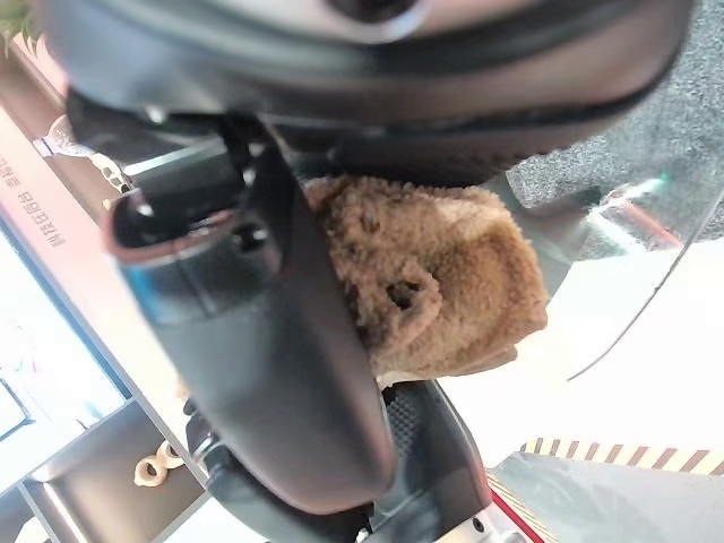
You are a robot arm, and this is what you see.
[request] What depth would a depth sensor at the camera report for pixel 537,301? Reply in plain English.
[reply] It's roughly 8.2cm from the lens.
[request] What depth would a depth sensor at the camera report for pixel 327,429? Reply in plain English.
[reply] It's roughly 8.1cm from the lens.
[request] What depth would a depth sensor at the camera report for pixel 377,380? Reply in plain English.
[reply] It's roughly 9.3cm from the lens.
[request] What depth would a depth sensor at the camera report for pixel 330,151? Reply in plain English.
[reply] It's roughly 6.6cm from the lens.
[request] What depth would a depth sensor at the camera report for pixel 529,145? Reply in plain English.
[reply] It's roughly 6.2cm from the lens.
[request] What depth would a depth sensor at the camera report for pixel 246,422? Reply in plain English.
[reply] It's roughly 7.4cm from the lens.
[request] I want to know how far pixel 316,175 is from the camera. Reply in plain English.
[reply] 7.7cm.
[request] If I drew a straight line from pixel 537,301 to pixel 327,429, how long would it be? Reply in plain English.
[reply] Somewhere around 5.9cm.
